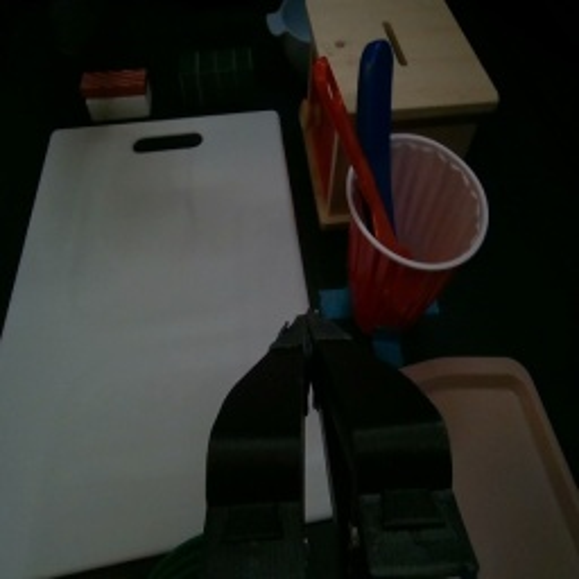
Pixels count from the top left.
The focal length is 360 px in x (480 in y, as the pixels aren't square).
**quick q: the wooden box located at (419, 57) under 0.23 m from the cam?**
nope

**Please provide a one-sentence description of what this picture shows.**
A black gripper is positioned over a dark surface holding a white cutting board, a red plastic cup containing red and blue utensils, a wooden box with a slot in its top, and a pinkish tray.

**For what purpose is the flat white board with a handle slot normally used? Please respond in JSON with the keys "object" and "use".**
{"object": "cutting board", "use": "providing a surface on which to cut food"}

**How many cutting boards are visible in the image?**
One cutting board.

